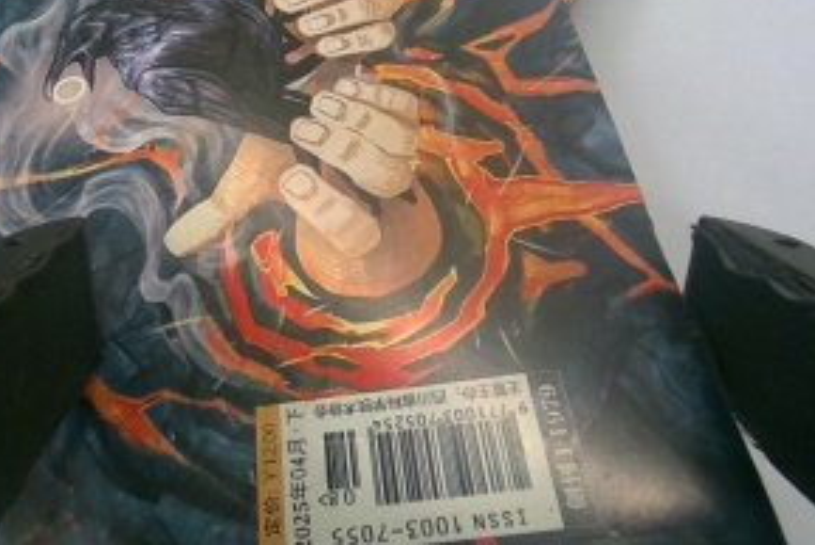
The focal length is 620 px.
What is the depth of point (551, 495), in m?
0.07
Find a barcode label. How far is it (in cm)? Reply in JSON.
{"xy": [413, 461], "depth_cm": 7.7}
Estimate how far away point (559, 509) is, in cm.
7.3
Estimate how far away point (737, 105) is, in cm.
14.4
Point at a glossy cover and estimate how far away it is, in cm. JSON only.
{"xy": [300, 193], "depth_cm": 9.6}
